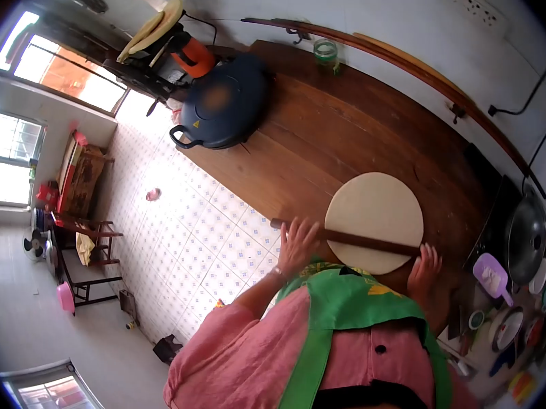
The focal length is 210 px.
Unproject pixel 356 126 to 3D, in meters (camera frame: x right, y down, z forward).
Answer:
(0.250, -0.236, 0.570)

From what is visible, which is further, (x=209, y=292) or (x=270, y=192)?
(x=209, y=292)

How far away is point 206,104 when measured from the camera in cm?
59.7

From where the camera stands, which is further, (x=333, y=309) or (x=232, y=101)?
(x=232, y=101)

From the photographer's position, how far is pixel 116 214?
2150mm

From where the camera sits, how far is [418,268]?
446 mm

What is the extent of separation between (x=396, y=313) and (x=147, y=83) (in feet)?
4.30

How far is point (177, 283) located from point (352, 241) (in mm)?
1701

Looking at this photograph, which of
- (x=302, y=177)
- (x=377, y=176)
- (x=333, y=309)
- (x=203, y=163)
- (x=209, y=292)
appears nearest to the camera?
(x=333, y=309)

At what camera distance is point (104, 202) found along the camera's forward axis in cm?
232.8

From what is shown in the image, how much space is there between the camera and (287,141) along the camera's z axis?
0.63 m

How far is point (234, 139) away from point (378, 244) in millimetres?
518

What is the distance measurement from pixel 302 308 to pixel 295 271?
0.28m

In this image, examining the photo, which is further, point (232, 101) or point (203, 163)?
point (203, 163)

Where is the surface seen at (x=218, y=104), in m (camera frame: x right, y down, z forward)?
(-0.168, -0.310, 0.581)

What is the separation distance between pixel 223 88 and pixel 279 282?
0.59 m

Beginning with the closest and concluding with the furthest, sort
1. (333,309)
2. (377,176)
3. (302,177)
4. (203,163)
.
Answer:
1. (333,309)
2. (377,176)
3. (302,177)
4. (203,163)

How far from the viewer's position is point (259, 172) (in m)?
0.65

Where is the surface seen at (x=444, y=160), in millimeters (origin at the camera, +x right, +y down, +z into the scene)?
(541, -145, 492)

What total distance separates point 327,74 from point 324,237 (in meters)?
0.52

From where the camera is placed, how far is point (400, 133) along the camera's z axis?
528 mm

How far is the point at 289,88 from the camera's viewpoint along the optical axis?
0.63 meters

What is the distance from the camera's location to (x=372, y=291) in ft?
0.94
